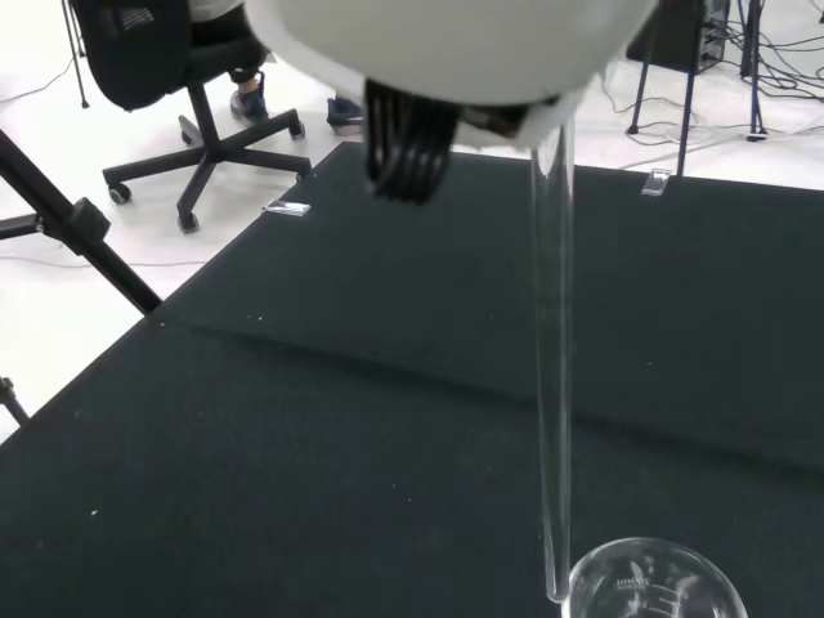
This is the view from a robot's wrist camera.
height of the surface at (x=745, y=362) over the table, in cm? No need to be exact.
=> 0
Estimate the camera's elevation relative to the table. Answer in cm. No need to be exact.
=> 37
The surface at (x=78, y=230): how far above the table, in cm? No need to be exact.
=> 8
